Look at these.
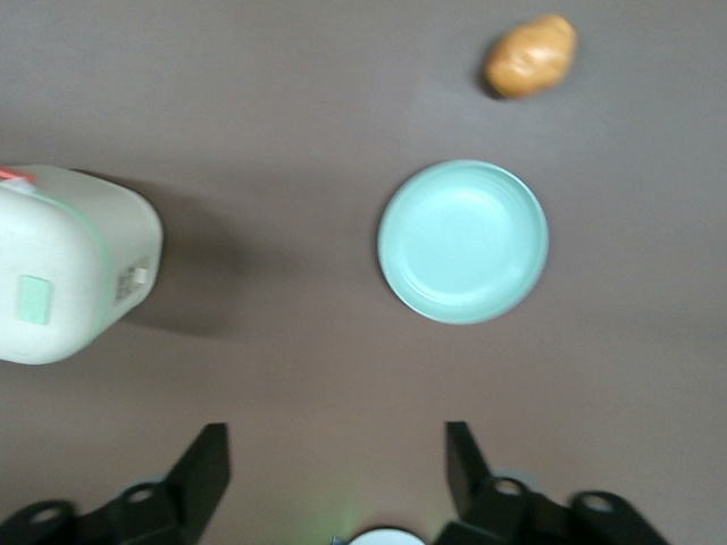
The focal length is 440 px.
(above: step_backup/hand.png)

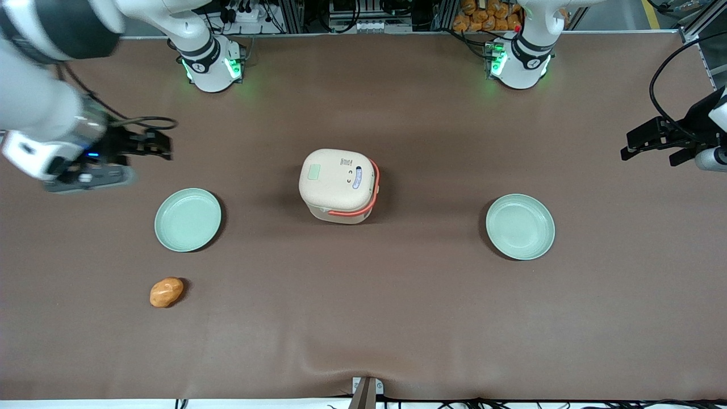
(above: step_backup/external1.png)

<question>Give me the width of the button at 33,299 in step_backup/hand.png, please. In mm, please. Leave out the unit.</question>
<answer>27</answer>
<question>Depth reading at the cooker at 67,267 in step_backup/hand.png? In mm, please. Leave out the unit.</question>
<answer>380</answer>
